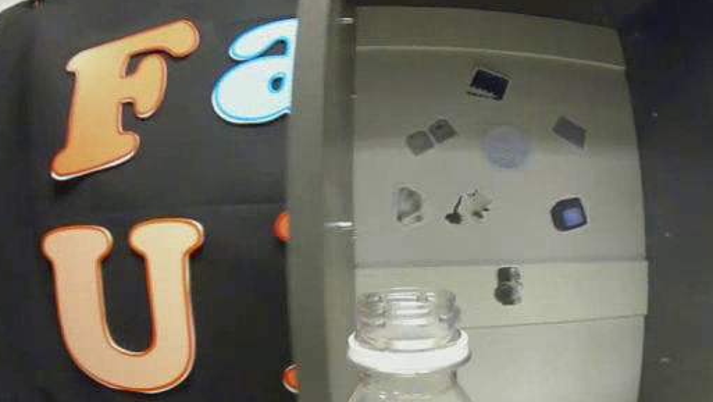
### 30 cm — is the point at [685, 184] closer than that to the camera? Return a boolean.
false

